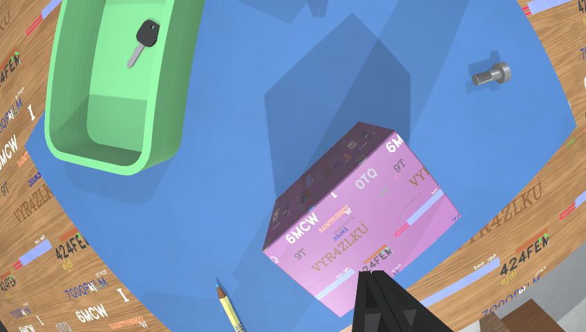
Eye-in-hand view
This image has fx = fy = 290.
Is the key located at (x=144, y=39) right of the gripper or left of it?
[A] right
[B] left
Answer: B
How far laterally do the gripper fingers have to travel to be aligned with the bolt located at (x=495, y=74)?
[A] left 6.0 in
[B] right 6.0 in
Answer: B
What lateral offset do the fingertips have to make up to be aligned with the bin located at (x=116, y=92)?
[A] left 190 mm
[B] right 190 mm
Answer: A
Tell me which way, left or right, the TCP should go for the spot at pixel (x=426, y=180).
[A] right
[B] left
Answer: A
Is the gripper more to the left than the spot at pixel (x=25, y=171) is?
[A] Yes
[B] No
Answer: B
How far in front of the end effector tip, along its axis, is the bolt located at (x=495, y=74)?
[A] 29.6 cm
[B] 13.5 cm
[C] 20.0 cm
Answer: B
